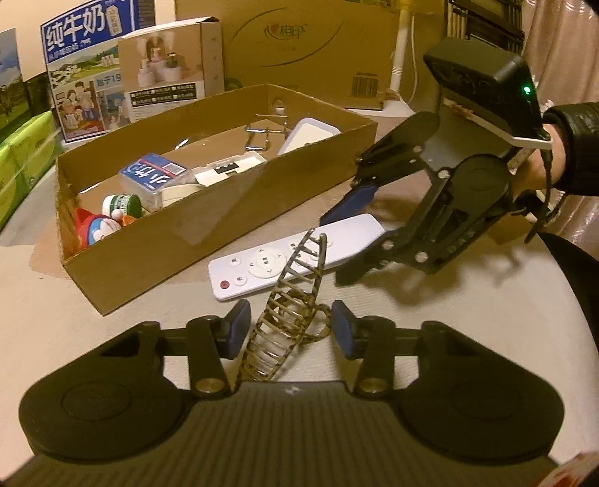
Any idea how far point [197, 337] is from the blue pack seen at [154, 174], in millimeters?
approximately 227 millimeters
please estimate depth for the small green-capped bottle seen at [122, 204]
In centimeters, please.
approximately 23 centimeters
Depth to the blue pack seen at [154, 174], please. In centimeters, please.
approximately 26 centimeters
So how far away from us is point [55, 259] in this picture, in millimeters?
approximately 210 millimeters
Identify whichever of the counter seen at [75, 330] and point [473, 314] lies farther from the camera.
point [473, 314]
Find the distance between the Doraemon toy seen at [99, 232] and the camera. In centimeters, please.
approximately 16 centimeters
